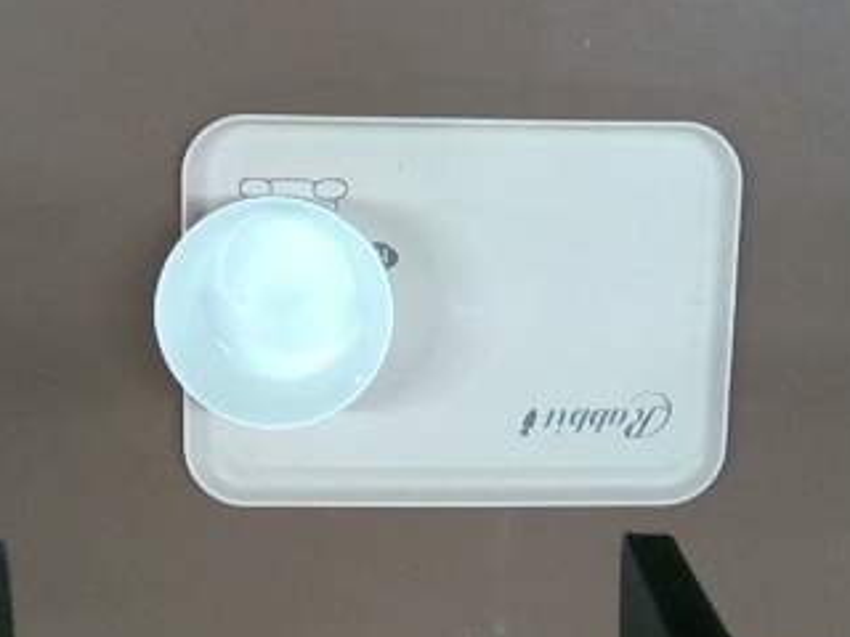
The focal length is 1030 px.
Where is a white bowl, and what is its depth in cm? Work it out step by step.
Pixel: (274, 303)
Edge pixels: (155, 311), (391, 311)
Size in the image = 391 − 155 = 236 px
Physical size ≈ 11.9 cm
Distance = focal length × physical size / size in the image = 1030 × 11.9 / 236 = 51.9 cm
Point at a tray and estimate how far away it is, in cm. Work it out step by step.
Pixel: (564, 250)
Edge pixels: (460, 120), (460, 505)
Size in the image = 505 − 120 = 385 px
Physical size ≈ 22.0 cm
Distance = focal length × physical size / size in the image = 1030 × 22.0 / 385 = 58.9 cm
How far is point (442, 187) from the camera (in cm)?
56.7
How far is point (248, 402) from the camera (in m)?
0.534
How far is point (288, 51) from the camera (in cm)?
55.6
